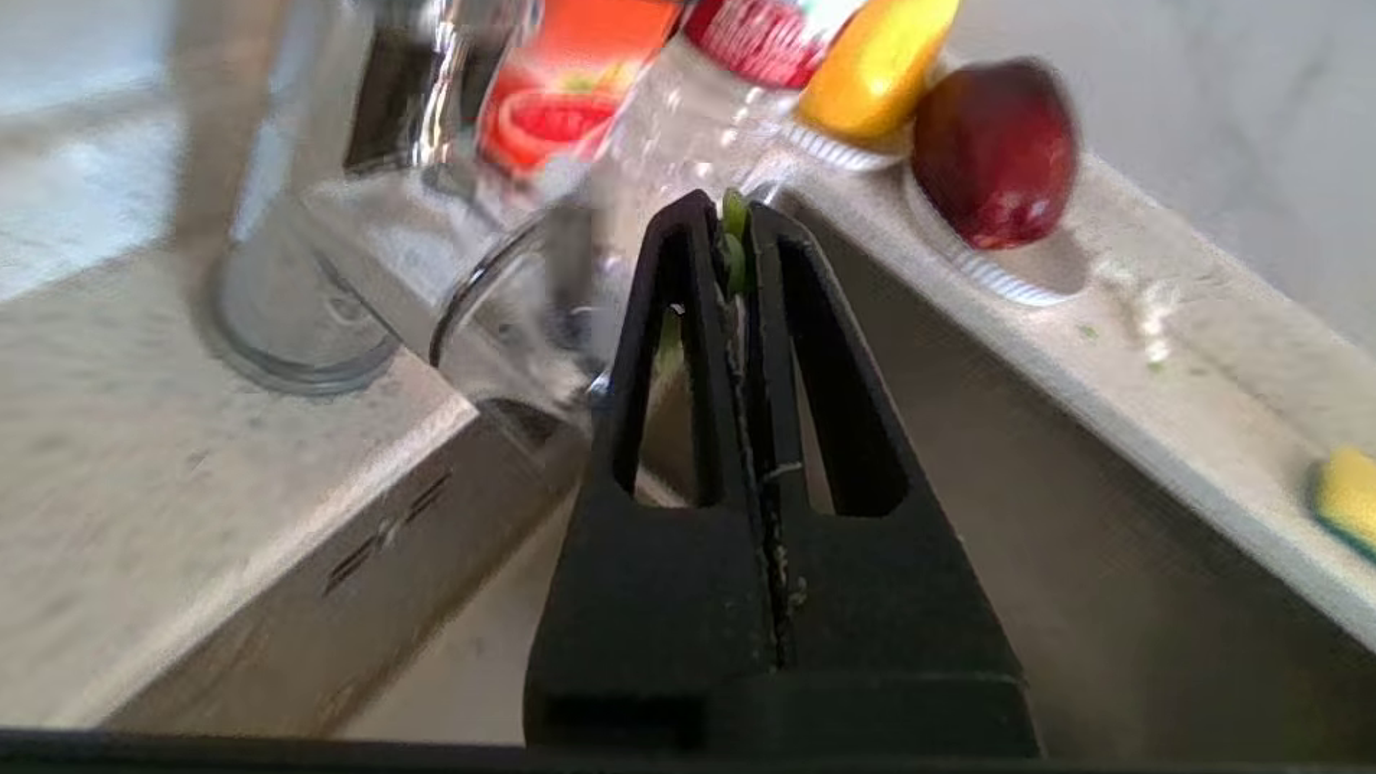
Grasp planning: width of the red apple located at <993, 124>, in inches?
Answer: Roughly 3.0 in.
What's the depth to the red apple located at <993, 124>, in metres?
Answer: Roughly 0.442 m.
